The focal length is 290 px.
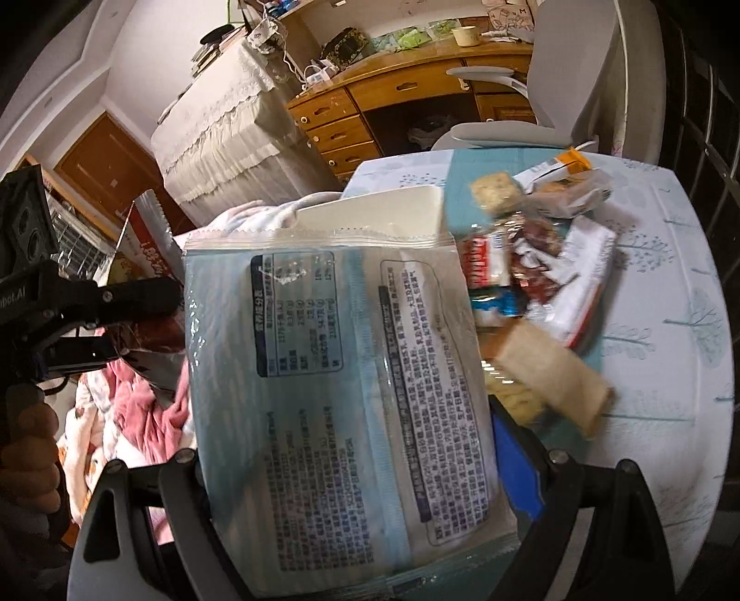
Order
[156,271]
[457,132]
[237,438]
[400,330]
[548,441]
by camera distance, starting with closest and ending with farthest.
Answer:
[237,438], [400,330], [156,271], [548,441], [457,132]

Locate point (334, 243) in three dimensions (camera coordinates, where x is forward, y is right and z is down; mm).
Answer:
(99, -13, -27)

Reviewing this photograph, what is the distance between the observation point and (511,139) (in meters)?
0.379

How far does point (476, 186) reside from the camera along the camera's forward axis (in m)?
0.348

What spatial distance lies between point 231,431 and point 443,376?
2.78 inches

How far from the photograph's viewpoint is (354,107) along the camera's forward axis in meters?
0.974

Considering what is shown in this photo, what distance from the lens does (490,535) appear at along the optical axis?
0.250 feet

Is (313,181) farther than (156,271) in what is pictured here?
Yes

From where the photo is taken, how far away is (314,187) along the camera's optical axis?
1.443 meters

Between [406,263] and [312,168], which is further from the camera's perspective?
[312,168]

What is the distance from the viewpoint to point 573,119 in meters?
0.359

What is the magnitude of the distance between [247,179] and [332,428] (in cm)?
177.8

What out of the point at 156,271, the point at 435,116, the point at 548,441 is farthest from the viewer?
the point at 435,116

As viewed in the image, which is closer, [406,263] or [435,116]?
[406,263]

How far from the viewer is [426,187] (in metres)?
0.298

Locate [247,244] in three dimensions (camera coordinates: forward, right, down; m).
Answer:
(0.092, -0.045, -0.027)

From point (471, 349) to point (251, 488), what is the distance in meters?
0.089

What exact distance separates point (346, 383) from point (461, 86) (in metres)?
1.134

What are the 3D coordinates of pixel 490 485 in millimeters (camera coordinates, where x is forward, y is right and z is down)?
(82, 43, 60)

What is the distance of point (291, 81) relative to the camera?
3.428 ft

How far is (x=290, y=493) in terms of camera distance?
0.070 m

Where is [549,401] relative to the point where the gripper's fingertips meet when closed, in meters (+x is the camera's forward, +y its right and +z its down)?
(0.067, 0.147, 0.033)

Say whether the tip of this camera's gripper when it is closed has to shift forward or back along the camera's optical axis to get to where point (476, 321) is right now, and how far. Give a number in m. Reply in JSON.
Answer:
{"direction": "forward", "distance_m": 0.140}

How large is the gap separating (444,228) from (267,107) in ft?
4.496

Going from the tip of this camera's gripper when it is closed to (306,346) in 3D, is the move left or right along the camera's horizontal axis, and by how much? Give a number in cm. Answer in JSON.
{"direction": "left", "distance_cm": 2.1}

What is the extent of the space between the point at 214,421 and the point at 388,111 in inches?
60.30

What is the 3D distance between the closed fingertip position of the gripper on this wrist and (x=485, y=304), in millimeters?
179
